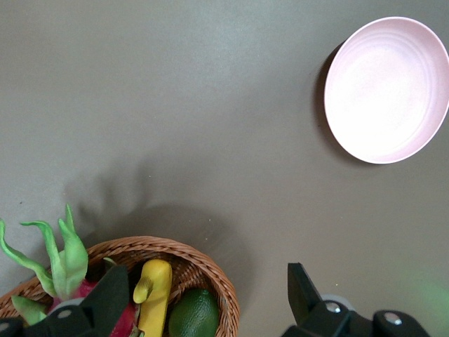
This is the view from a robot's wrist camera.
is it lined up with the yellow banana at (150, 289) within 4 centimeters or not Nope
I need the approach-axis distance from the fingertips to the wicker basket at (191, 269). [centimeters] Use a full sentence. The approach depth from the fingertips to the wicker basket at (191, 269) is about 21.6 centimeters.
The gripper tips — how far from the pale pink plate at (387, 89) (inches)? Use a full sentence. Measured from the fingertips, the pale pink plate at (387, 89) is 15.0 inches away.
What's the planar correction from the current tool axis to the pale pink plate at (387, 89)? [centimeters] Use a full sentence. To center the pale pink plate at (387, 89) on the tool axis, the gripper moves 25.0 centimeters to the right and 15.0 centimeters up.
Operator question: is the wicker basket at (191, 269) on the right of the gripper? Nope
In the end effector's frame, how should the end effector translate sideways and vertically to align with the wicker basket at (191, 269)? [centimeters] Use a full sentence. The sideways and vertical offset from the gripper's axis to the wicker basket at (191, 269) is 3.8 centimeters to the left and 11.0 centimeters down.
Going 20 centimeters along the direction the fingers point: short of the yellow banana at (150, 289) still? Nope
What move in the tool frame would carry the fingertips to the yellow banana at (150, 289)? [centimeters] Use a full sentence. The fingertips will meet the yellow banana at (150, 289) after a gripper-frame move of 6.8 centimeters to the left, 8.0 centimeters down and 11.2 centimeters forward.
